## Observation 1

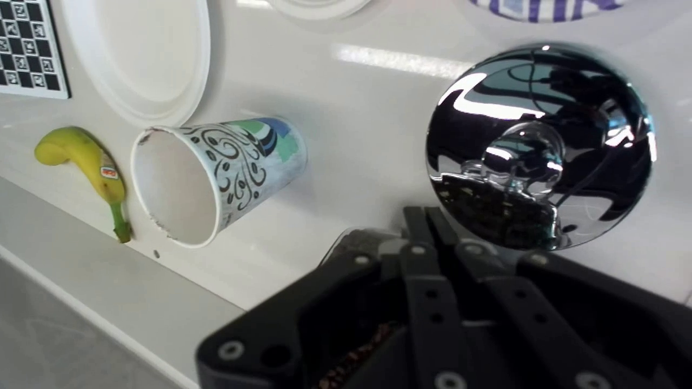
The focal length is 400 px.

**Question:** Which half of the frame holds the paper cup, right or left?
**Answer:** left

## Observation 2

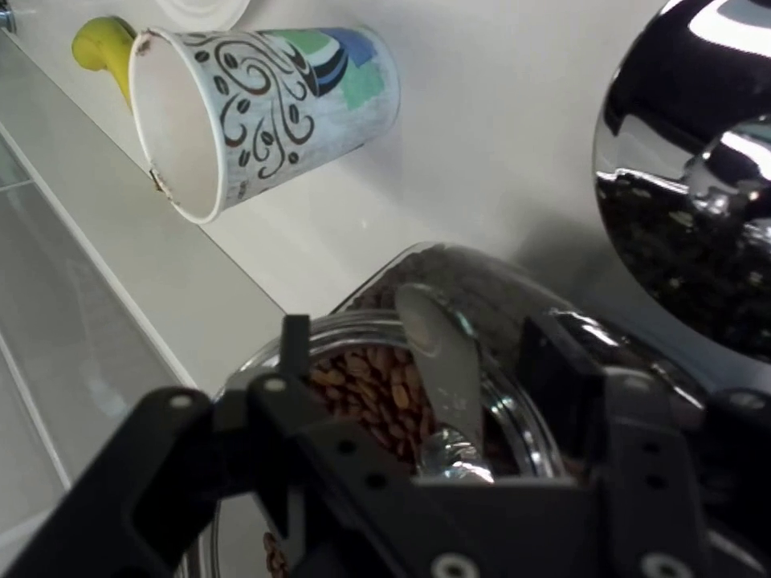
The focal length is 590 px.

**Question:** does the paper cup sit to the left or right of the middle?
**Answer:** left

